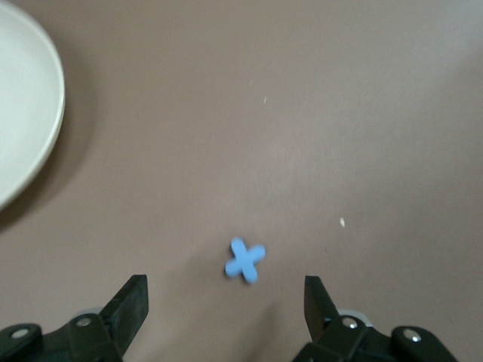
> Looking at the image, are the gripper's fingertips to the left or to the right of the cream-beige plate at [23, 114]?
[A] right [B] left
[A] right
> To get to the cream-beige plate at [23, 114] in this view, which way must the blue cross-shaped letter at [244, 260] slide, left or right?
[A] left [B] right
[A] left
> Ignoring horizontal offset, is the cream-beige plate at [23, 114] down or up from the blue cross-shaped letter at [244, 260] in the frame?
[A] down [B] up
[B] up
> With a forward move of 5 cm, do the fingertips end up beyond where they'd be level with the blue cross-shaped letter at [244, 260]?
[A] No [B] Yes
[B] Yes
